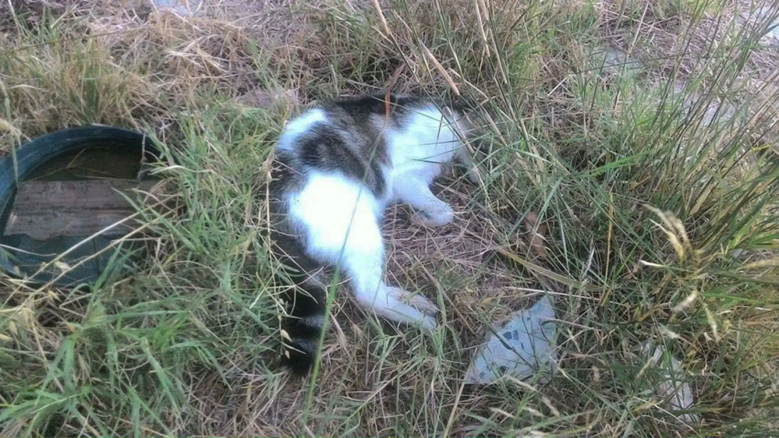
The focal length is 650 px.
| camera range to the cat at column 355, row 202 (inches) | 31.8 |
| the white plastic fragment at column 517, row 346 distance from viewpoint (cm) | 78.0 |
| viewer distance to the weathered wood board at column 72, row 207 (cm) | 80.2 |
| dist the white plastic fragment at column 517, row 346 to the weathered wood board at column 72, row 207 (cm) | 56.9 |
